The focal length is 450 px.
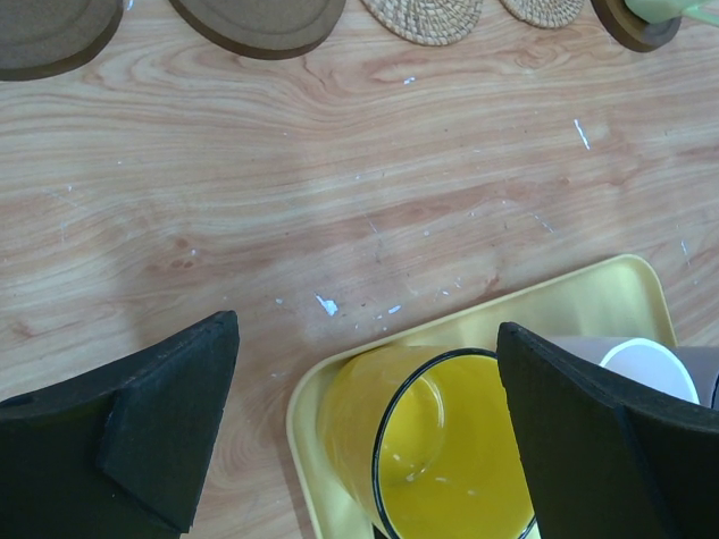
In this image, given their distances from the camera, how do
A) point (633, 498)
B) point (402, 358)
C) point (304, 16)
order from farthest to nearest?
point (304, 16) > point (402, 358) > point (633, 498)

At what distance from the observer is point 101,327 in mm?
210

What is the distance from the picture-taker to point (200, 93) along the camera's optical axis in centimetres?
24.1

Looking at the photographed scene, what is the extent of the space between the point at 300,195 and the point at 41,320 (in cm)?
13.9

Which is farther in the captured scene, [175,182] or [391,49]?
[391,49]

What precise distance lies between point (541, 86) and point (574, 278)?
0.150 metres

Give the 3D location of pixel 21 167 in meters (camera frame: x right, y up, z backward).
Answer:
(-0.157, 0.047, -0.207)

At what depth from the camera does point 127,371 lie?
0.093 meters

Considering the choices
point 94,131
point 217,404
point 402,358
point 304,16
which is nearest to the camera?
point 217,404

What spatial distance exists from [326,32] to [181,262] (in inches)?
6.26

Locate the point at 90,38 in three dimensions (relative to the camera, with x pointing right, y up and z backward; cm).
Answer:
(-13.0, 11.2, -21.5)

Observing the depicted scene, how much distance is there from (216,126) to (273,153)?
3.3 cm

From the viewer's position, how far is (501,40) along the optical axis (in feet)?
1.079

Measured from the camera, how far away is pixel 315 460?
23.4 centimetres

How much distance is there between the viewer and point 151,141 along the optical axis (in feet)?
0.751

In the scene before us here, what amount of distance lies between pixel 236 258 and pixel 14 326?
0.335 ft

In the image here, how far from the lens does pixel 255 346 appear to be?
236 mm

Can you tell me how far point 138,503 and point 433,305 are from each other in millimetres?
214

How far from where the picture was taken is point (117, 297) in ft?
0.704

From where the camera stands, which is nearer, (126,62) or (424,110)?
(126,62)

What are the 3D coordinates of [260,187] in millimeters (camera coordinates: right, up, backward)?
(-55, 45, -247)

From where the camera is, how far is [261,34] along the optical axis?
0.248 metres
